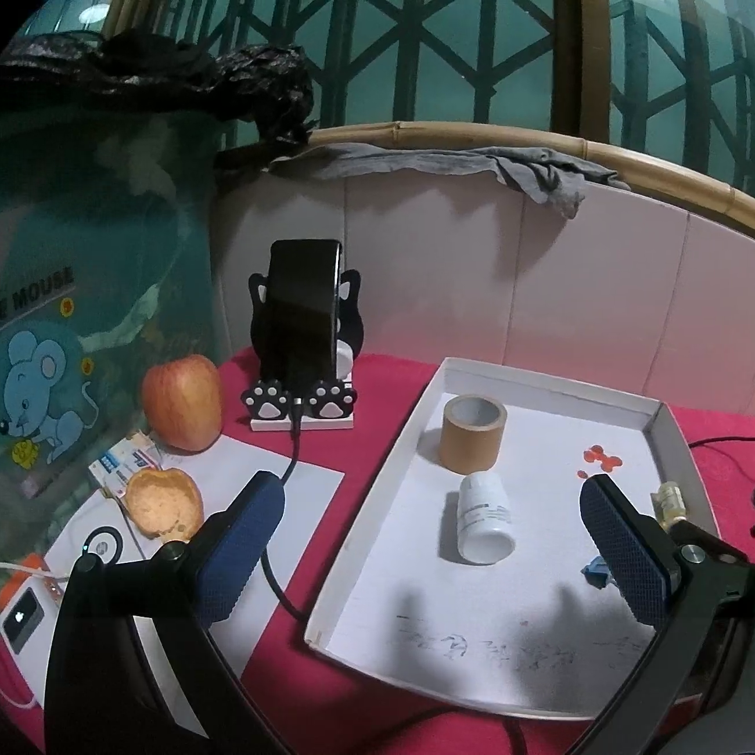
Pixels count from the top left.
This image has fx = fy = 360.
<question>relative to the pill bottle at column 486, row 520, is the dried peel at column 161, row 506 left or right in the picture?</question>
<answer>left</answer>
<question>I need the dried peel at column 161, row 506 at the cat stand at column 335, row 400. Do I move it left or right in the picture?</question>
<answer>right</answer>
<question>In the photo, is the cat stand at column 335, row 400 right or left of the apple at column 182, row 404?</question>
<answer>right</answer>
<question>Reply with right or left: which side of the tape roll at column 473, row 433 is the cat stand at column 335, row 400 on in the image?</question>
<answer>left</answer>
